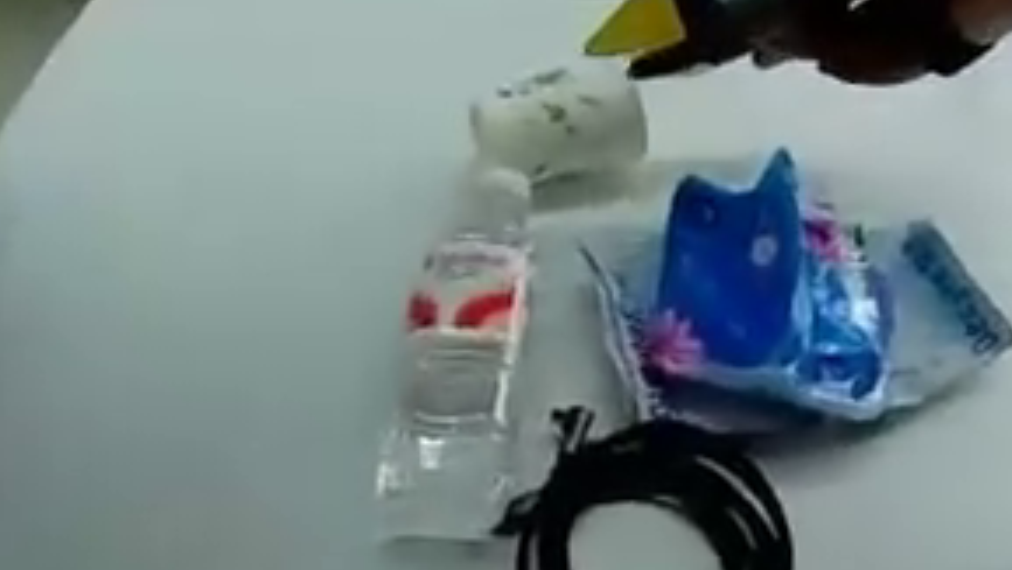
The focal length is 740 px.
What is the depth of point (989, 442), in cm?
33.7
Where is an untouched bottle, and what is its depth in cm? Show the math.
Pixel: (453, 442)
Opposite edges: (402, 349), (517, 359)
Size in the image = sqrt((517 - 402)**2 + (359 - 349)**2) = 115 px
Actual size ~ 4.5 cm
Distance = focal length * actual size / size in the image = 740 * 4.5 / 115 = 29.0 cm
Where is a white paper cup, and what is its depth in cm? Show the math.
Pixel: (569, 124)
Opposite edges: (474, 139), (643, 109)
Size in the image = sqrt((643 - 474)**2 + (139 - 109)**2) = 172 px
Actual size ~ 9.0 cm
Distance = focal length * actual size / size in the image = 740 * 9.0 / 172 = 38.7 cm
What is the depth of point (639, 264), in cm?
37.3
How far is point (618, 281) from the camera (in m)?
0.35
